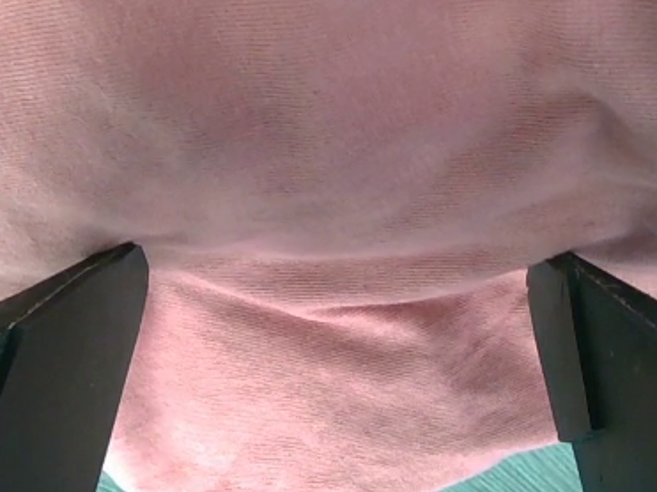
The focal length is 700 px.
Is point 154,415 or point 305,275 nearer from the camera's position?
point 305,275

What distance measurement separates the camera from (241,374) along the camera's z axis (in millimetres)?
159

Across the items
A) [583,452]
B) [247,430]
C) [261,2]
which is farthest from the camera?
[247,430]

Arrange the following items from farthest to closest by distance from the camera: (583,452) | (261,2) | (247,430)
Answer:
(247,430) → (583,452) → (261,2)

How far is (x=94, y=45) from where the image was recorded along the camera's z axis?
98 mm

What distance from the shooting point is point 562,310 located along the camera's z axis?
13.2 centimetres

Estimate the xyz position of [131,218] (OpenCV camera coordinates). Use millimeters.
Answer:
(-35, -5, 123)

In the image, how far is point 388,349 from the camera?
153 mm

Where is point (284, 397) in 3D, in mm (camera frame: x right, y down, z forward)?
(-10, 34, 161)

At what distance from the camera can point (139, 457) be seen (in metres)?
0.179

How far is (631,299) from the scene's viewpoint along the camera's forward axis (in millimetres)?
108

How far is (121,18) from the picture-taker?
0.096 meters

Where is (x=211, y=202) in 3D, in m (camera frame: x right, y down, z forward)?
(-0.020, -0.008, 0.119)

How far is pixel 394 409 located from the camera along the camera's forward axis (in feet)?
0.520

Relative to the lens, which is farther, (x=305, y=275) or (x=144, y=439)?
(x=144, y=439)

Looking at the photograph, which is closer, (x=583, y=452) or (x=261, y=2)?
(x=261, y=2)

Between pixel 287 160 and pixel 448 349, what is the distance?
64mm

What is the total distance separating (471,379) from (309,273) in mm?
47

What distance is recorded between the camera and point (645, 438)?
9.7 centimetres

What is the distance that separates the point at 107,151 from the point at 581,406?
0.091 meters

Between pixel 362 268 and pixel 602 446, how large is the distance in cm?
5.2

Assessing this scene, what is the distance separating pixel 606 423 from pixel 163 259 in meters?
0.084
